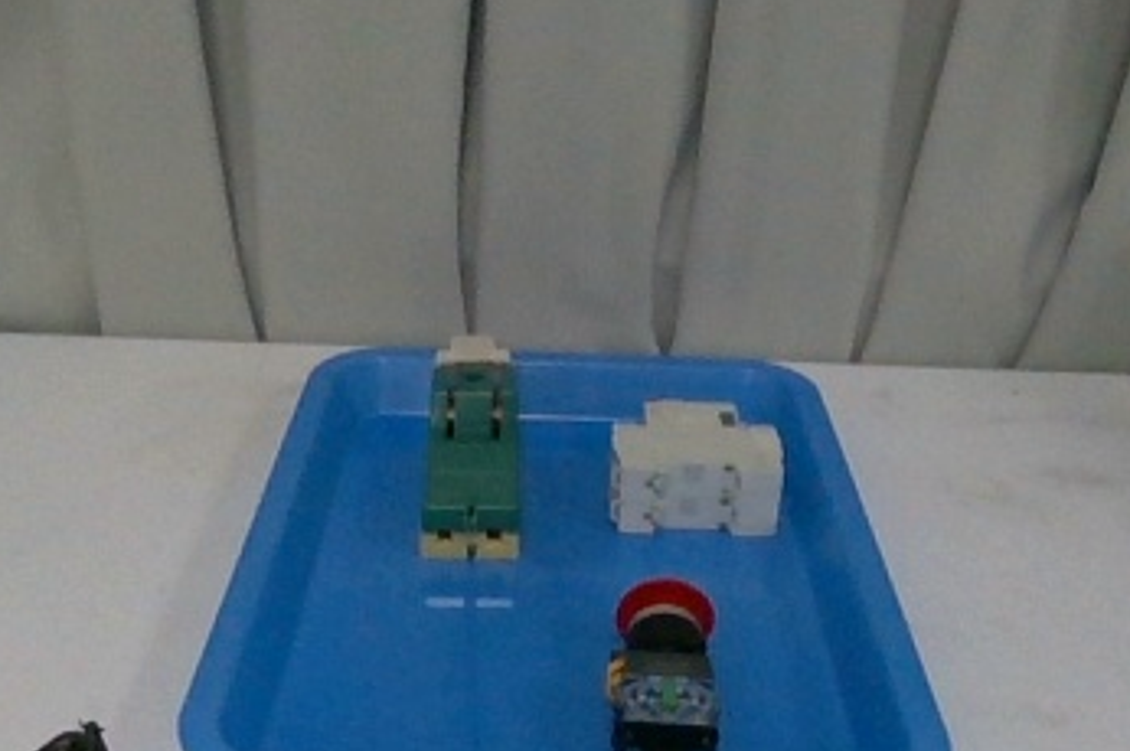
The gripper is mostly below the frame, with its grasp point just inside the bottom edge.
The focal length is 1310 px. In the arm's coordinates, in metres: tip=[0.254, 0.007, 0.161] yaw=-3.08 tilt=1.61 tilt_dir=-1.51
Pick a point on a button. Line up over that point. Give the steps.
Button: at (667, 684)
Where the gripper would land: below the picture
Error right in the picture ~ 0.053 m
Error up in the picture ~ 0.292 m
Picture right, in the arm's axes = (cos(yaw), sin(yaw)) = (cos(-3.08), sin(-3.08)) = (-0.998, -0.062)
Picture up, in the arm's axes = (-sin(yaw), cos(yaw)) = (0.062, -0.998)
Move = error right * picture right + error up * picture up = 0.053 * (-0.998, -0.062) + 0.292 * (0.062, -0.998) = (-0.035, -0.295) m
Target = tip + move = (0.254, 0.007) + (-0.035, -0.295) = (0.219, -0.288) m
Length of the move = sqrt((-0.035)**2 + (-0.295)**2) = 0.297 m
Lined up to begin with (within 0.02 m)? 0.297 >= 0.02, so no
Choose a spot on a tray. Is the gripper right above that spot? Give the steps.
Tray: at (282, 713)
Where the gripper would land: below the picture
Error right in the picture ~ -0.087 m
Error up in the picture ~ 0.310 m
Picture right, in the arm's axes = (cos(yaw), sin(yaw)) = (cos(-3.08), sin(-3.08)) = (-0.998, -0.062)
Picture up, in the arm's axes = (-sin(yaw), cos(yaw)) = (0.062, -0.998)
Move = error right * picture right + error up * picture up = -0.087 * (-0.998, -0.062) + 0.310 * (0.062, -0.998) = (0.106, -0.304) m
Target = tip + move = (0.254, 0.007) + (0.106, -0.304) = (0.360, -0.297) m
Length of the move = sqrt(0.106**2 + (-0.304)**2) = 0.322 m
Lined up (within 0.02 m)? 0.322 >= 0.02, so no
